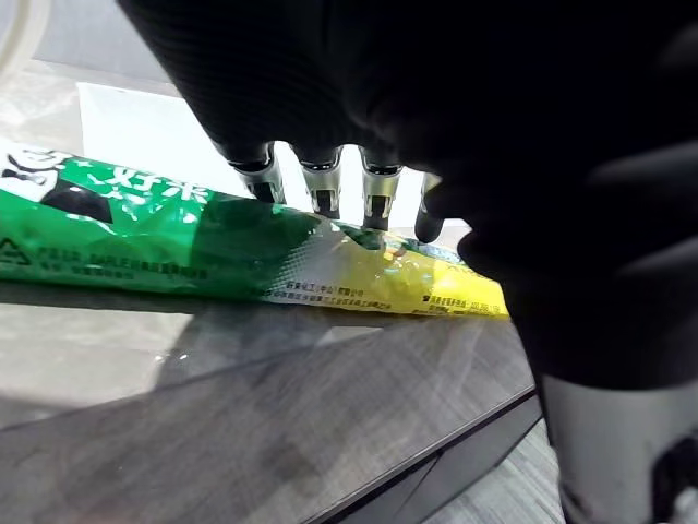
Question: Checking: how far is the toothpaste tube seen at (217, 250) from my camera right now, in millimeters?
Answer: 105 mm

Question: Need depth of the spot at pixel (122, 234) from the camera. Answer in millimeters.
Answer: 93 mm

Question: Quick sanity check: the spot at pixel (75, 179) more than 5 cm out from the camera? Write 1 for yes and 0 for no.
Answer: 1

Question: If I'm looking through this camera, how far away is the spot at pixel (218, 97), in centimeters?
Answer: 7.5 cm

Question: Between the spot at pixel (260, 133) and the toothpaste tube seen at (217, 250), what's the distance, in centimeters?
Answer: 4.0 cm

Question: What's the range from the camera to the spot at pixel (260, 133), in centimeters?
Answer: 8.7 cm

